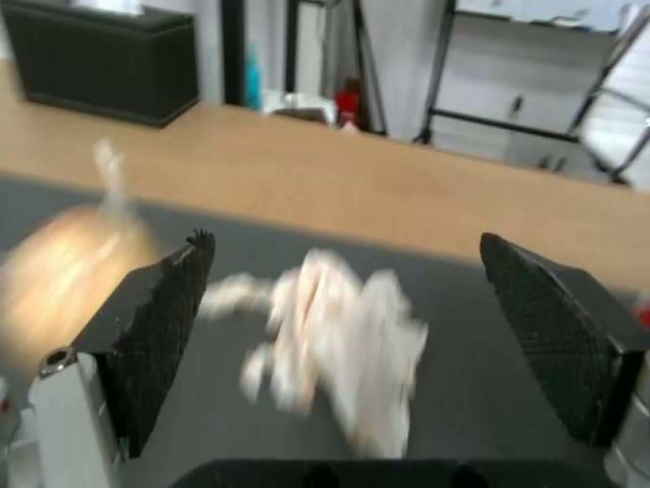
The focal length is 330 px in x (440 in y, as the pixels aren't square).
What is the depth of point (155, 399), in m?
0.083
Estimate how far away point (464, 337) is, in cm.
23.8
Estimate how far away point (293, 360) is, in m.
0.197
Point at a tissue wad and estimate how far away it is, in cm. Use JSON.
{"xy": [332, 339], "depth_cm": 19.4}
